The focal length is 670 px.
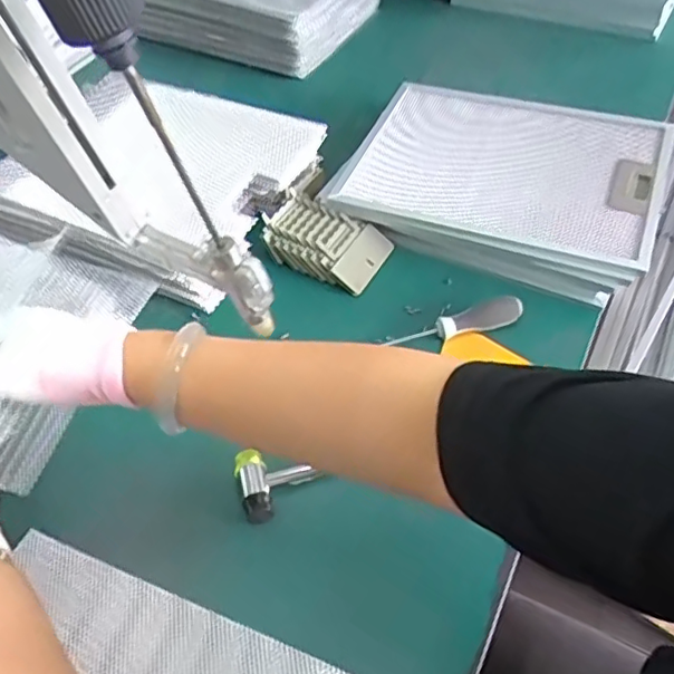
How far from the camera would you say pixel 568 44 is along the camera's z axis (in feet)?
3.46

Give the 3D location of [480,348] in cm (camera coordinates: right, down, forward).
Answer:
(14.2, 1.2, 66.4)

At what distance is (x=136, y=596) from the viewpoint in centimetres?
52.4

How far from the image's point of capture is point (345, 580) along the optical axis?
530mm

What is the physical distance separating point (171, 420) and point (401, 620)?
23.6 cm

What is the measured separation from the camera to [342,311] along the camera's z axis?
0.72 metres

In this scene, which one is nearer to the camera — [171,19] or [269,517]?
[269,517]

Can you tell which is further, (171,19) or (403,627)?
(171,19)

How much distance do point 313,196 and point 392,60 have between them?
43.0cm

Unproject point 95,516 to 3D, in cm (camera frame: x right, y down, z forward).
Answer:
(-20.6, 15.3, 57.3)

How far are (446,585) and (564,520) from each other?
0.697 ft

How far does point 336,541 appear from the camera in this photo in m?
0.55

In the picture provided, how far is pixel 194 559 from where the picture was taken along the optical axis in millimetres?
543

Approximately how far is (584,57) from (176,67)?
25.46 inches

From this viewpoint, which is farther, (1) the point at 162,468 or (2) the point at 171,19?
(2) the point at 171,19

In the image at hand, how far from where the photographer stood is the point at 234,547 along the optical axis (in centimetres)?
54.7

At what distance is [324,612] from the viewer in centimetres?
51.3

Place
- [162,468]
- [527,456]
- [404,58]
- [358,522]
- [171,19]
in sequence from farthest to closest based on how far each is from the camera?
[404,58]
[171,19]
[162,468]
[358,522]
[527,456]

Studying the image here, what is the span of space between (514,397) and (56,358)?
28.8 centimetres

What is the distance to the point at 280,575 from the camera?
528 millimetres

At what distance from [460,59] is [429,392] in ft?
3.02

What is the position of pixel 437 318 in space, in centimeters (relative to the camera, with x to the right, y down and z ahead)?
(10.1, -1.8, 67.3)

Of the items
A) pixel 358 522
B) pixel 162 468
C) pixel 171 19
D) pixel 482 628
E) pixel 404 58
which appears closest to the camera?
pixel 482 628
